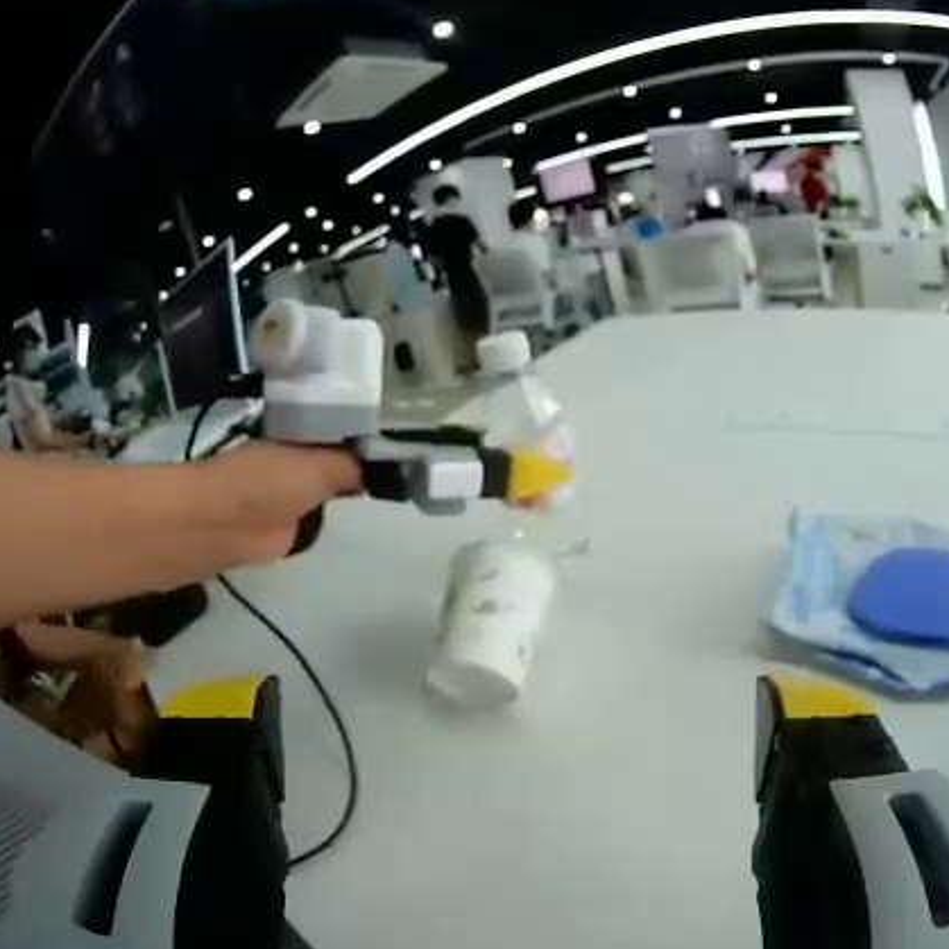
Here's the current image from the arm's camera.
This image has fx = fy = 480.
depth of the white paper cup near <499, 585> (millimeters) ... 269
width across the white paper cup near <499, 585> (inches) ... 2.2
